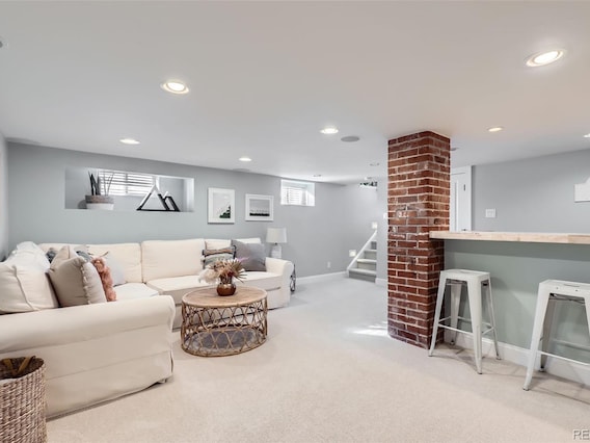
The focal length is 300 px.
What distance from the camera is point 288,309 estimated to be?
170 inches

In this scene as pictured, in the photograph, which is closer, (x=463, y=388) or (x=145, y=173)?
(x=463, y=388)

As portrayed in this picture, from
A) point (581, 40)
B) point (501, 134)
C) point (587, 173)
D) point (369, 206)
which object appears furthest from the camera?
point (369, 206)

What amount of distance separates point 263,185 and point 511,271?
4.13 m

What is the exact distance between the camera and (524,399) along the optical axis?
6.60 feet

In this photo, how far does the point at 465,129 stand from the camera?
9.60ft

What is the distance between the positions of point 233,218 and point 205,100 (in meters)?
3.18

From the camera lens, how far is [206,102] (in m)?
2.34

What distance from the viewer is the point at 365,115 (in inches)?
101

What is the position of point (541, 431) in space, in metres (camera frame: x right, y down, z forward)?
(1.43, 1.21, 1.71)

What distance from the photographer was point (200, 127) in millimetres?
2943

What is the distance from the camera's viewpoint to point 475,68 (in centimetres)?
177

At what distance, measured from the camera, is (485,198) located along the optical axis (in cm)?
471

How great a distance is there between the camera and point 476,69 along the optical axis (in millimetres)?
1782

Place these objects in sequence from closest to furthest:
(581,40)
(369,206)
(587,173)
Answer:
(581,40)
(587,173)
(369,206)

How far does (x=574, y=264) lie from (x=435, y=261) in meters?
1.06

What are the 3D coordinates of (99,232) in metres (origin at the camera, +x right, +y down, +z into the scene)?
(-2.57, 0.14, 4.13)

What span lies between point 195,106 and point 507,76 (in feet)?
7.18

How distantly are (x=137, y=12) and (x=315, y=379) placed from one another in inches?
98.0

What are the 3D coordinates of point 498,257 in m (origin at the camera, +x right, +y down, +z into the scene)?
(1.84, 0.32, 2.67)

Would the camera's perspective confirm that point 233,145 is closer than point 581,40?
No

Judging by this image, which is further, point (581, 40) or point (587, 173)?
point (587, 173)

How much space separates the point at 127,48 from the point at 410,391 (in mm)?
2777
